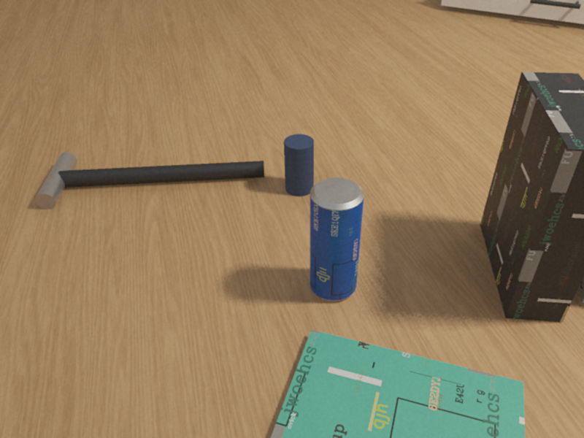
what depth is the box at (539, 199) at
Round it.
Maybe 46cm.
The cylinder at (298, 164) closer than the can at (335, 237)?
no
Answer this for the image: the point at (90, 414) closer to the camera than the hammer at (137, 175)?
yes
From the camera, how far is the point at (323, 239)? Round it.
Approximately 50cm.
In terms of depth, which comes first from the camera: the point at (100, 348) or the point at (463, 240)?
It looks like the point at (100, 348) is nearer.
